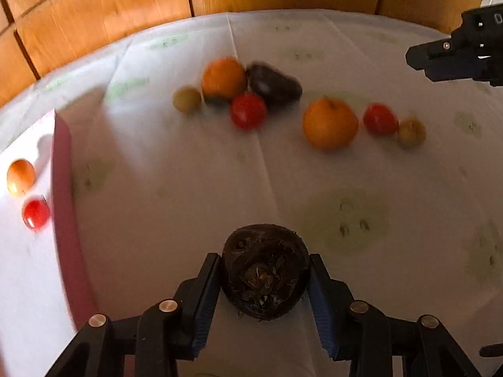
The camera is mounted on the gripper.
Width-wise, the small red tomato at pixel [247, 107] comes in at 0.027 m.
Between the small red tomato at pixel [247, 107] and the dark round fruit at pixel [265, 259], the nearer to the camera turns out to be the dark round fruit.
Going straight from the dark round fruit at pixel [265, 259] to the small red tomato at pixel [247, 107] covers 0.115 m.
